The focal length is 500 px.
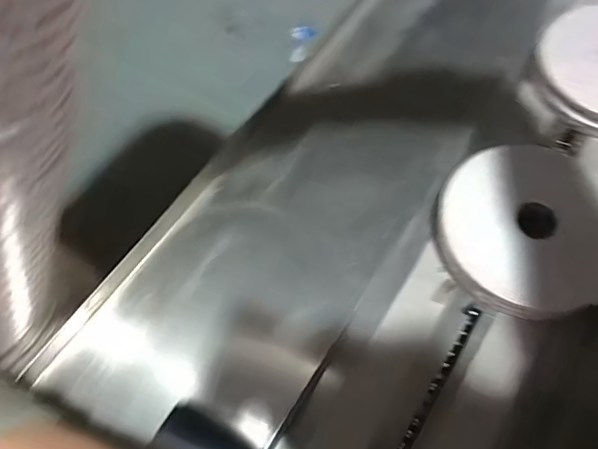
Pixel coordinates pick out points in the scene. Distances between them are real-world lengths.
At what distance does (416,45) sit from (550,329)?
1.180ft

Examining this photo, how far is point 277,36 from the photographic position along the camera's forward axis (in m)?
0.89

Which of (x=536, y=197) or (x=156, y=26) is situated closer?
(x=536, y=197)

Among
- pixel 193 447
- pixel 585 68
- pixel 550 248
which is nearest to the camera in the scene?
pixel 193 447

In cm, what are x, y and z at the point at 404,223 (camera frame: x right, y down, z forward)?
(10.9, -0.1, 51.4)

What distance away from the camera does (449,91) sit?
1.966 ft

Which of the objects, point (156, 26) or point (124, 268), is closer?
point (124, 268)

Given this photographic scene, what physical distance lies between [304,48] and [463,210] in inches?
19.43

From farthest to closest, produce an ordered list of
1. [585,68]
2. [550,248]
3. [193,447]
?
[585,68], [550,248], [193,447]

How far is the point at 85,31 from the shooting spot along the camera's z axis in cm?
86.6

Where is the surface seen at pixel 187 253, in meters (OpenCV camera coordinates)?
(-0.113, 0.029, 0.508)

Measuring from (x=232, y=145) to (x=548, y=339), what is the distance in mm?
394

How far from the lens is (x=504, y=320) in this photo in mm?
482

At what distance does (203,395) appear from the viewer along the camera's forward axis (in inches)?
17.62

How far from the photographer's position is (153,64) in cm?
90.2

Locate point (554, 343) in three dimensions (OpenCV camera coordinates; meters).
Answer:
(0.257, 0.119, 0.496)

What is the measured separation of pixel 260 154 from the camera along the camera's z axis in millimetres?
558

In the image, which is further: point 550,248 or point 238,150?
point 238,150

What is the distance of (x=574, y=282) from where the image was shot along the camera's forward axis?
0.47m

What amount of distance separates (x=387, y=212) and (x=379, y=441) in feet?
0.72

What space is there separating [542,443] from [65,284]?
18.39 inches

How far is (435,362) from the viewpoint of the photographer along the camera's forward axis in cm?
48.8

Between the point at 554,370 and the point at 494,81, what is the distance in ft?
1.09
